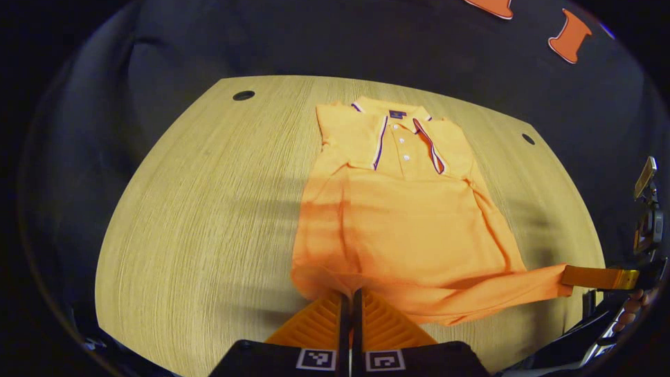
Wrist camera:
- Which of the two, point (315, 153) or the orange polo shirt seen at (406, 222), is further from the camera?
- point (315, 153)
- Could you work out the distance between point (448, 304) and the orange polo shirt seen at (406, 222)?
- 13.8 cm
- Next: depth of point (409, 157) minus depth of point (429, 223).
- 8.9 cm
- Which object lies further away from the lens, point (230, 218) or point (448, 304)?
- point (230, 218)
- Estimate the distance between the camera and the wooden table seen at (198, 222).
- 26.8 cm
- Looking from the camera, how much further away is point (444, 250) than point (378, 360)?
- 19.5 cm
